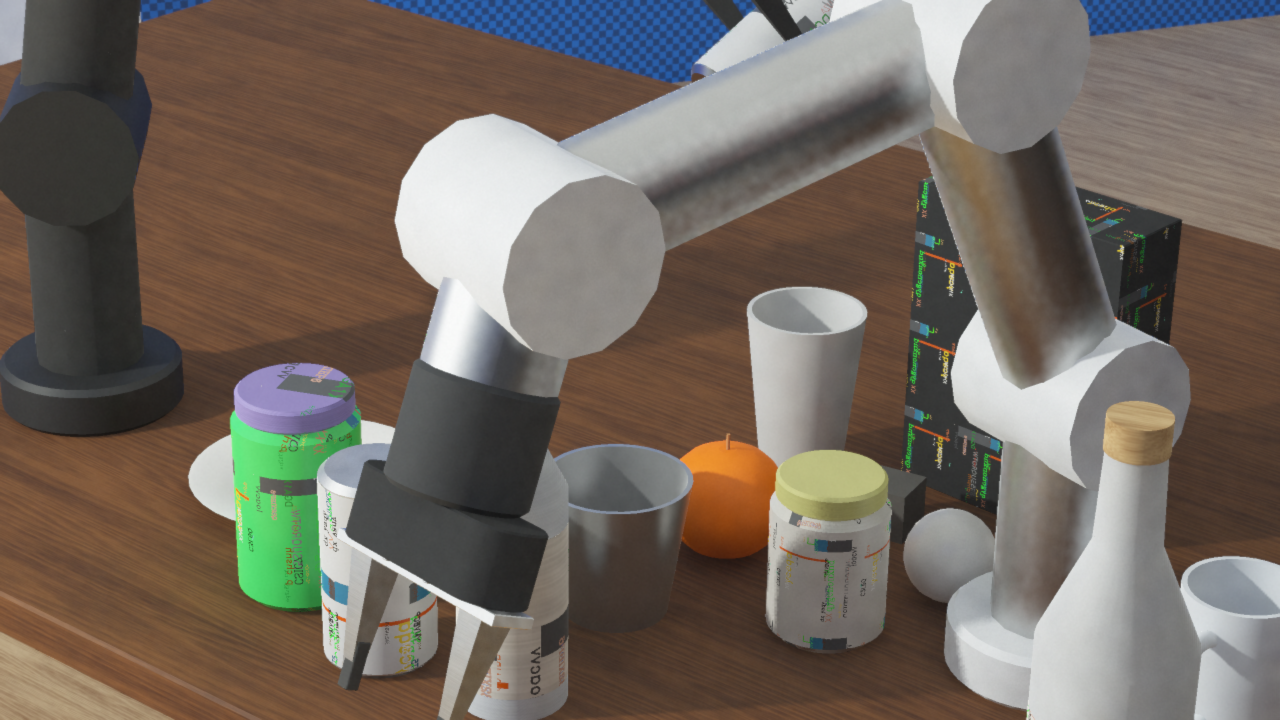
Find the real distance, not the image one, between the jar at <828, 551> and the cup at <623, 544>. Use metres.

0.12

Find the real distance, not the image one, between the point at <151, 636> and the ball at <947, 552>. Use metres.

0.47

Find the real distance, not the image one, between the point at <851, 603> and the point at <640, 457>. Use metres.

0.16

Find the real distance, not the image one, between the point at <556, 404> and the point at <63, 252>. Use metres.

0.63

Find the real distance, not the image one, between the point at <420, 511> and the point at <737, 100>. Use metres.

0.25

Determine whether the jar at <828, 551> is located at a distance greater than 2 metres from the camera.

no

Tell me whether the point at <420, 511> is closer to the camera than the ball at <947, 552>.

yes

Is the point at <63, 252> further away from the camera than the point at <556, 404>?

yes

